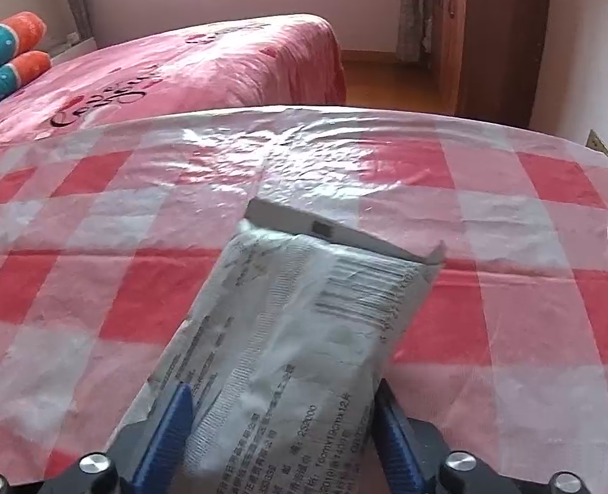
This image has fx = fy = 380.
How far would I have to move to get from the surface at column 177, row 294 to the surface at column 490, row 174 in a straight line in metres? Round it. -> 0.19 m
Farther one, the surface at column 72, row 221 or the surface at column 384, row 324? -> The surface at column 72, row 221
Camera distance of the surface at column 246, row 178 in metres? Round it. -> 0.22 m
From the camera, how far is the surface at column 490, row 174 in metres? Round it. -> 0.22 m
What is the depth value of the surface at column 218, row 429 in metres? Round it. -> 0.11 m
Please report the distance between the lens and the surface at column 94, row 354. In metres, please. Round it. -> 0.15 m
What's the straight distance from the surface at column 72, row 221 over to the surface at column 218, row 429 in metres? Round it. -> 0.18 m
